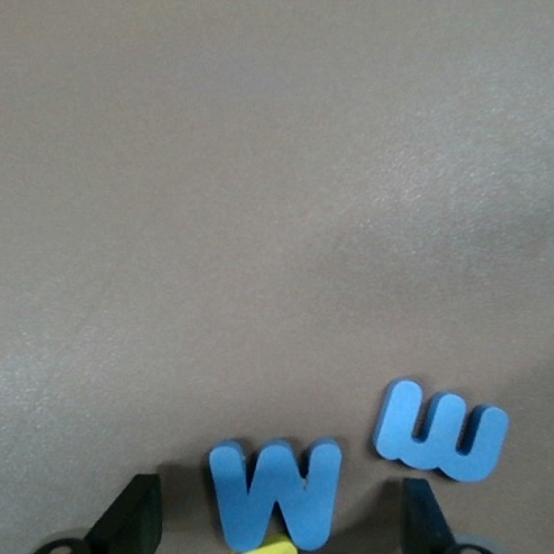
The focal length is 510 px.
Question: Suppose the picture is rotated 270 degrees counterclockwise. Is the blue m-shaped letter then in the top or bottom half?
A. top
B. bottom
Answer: B. bottom

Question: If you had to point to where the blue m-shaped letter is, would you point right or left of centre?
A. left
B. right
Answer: B. right

